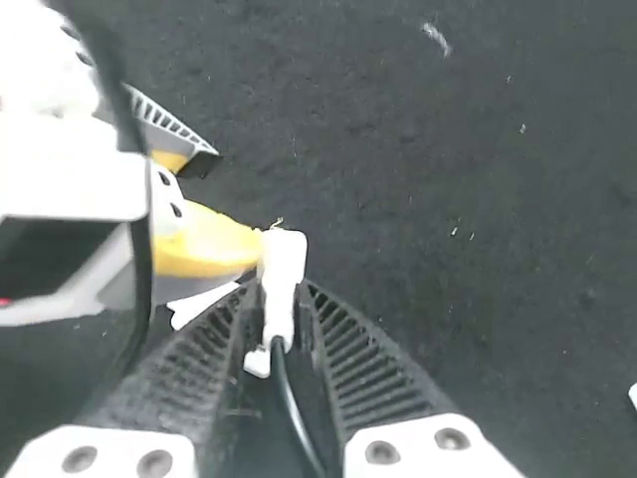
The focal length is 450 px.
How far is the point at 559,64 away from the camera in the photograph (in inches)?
11.55

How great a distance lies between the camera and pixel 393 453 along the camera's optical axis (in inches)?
2.91

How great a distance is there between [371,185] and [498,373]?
11.3 centimetres

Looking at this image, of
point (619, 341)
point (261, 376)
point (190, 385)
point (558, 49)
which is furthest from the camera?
point (558, 49)

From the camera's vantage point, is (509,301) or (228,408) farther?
(509,301)

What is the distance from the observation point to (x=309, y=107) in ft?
0.85

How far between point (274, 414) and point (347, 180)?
12.4 cm

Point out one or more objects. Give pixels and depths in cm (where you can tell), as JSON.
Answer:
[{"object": "white plug", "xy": [282, 261], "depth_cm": 13.0}, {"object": "black cable", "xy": [287, 383]}]

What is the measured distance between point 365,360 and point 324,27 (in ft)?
0.79

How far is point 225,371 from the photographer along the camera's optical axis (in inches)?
3.62

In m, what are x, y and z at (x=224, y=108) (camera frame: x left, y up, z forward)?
(0.049, 0.069, 0.252)

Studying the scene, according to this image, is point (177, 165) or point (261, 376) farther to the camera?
point (261, 376)

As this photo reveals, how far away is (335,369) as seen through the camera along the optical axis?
0.09m

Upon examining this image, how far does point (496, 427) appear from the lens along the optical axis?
8.26 inches

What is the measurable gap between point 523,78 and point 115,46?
0.24 m

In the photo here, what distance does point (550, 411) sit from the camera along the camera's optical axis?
0.21 m

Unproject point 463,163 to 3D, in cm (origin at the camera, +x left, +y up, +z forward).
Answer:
(-8.6, 3.9, 25.9)

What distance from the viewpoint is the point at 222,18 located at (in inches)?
10.70
